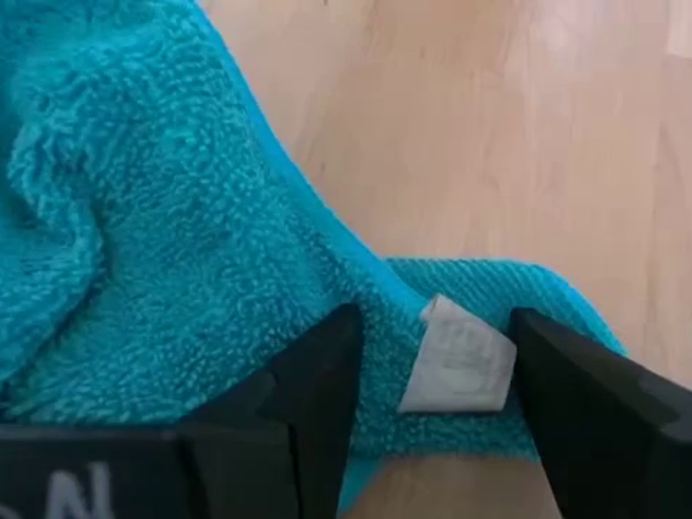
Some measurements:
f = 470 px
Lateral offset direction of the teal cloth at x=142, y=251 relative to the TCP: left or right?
Left

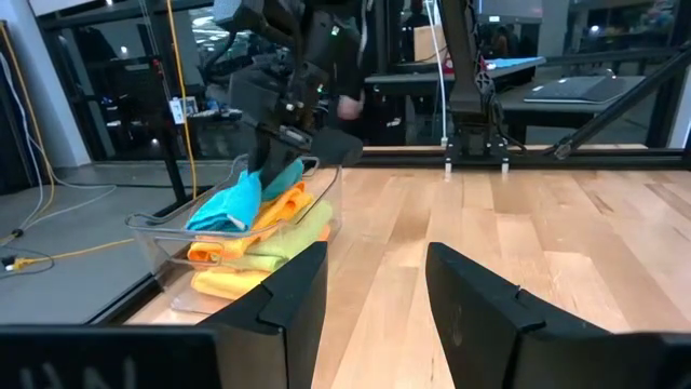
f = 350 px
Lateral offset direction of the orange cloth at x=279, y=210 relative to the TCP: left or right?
Left

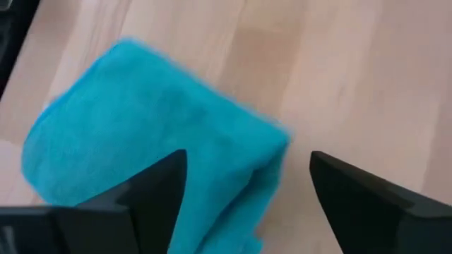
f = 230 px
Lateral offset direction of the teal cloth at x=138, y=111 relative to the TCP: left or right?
Left

